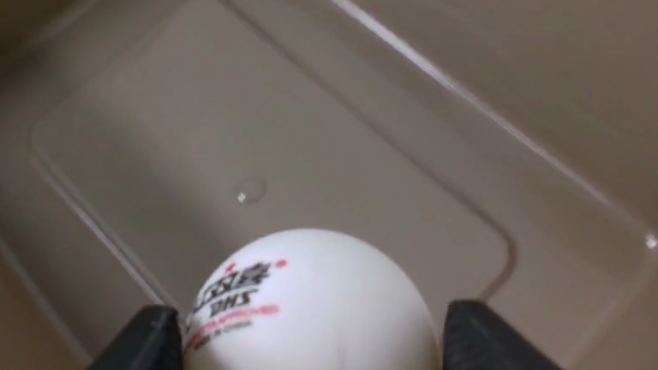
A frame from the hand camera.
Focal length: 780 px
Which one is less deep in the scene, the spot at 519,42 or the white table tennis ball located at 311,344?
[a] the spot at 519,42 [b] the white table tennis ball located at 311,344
b
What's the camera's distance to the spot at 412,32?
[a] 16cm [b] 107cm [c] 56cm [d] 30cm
d
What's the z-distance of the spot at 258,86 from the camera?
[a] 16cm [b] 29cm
b
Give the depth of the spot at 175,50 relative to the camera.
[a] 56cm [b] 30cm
b
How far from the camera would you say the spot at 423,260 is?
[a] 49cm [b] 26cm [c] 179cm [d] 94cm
b
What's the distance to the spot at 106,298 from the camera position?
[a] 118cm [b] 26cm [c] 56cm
b
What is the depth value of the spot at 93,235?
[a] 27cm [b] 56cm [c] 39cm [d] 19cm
a
